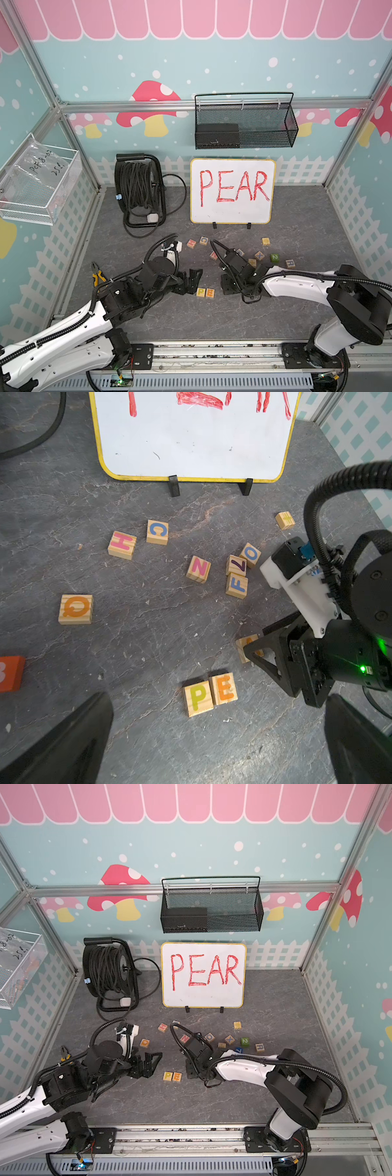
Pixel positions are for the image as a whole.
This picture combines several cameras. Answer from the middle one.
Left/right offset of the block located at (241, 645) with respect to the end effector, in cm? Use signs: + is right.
3.7

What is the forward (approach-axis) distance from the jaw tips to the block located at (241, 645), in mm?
176

